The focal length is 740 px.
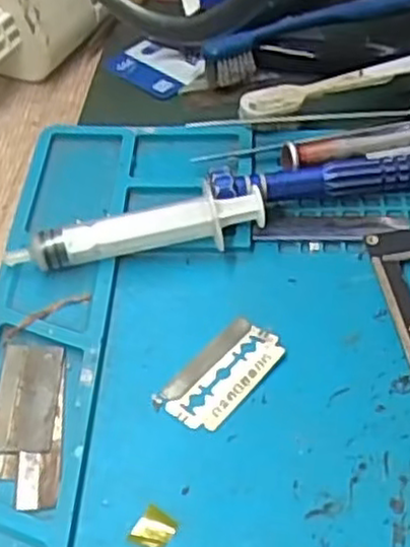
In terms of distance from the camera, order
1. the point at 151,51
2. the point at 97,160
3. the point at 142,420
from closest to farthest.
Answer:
the point at 142,420
the point at 97,160
the point at 151,51

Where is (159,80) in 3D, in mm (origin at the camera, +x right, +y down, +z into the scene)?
(-20, -85, 346)

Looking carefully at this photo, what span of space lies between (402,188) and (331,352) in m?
0.079

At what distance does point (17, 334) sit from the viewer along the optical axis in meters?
0.243

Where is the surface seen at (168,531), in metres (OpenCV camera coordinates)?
(-0.010, 0.071, 0.196)

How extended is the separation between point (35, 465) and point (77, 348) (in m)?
0.042

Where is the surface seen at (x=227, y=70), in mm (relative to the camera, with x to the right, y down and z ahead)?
(10, -86, 332)

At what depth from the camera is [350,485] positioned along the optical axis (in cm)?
20.4

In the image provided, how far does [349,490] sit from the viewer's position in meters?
0.203

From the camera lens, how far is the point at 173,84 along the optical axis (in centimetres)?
34.2

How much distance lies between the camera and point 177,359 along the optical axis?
238 mm

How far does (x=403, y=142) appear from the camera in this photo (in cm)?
29.3

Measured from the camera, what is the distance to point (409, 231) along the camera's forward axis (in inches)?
10.47

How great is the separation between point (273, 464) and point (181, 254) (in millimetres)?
89

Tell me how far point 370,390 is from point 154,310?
77 mm

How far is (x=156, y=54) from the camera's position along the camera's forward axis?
1.172 feet

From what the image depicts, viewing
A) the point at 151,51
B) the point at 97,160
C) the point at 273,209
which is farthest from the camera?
the point at 151,51

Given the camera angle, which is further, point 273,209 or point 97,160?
point 97,160

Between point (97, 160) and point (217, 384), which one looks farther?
point (97, 160)

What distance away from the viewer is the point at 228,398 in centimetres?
22.6

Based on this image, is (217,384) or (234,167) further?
(234,167)

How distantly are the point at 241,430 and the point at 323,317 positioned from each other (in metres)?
0.052
